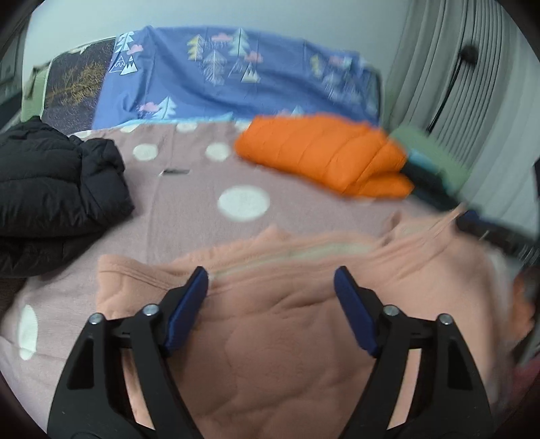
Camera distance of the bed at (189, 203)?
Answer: about 0.245 meters
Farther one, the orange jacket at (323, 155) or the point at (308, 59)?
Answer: the point at (308, 59)
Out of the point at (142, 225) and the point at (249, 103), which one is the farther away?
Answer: the point at (249, 103)
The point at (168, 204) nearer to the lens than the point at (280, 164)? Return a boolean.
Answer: true
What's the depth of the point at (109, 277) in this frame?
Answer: about 0.093 meters
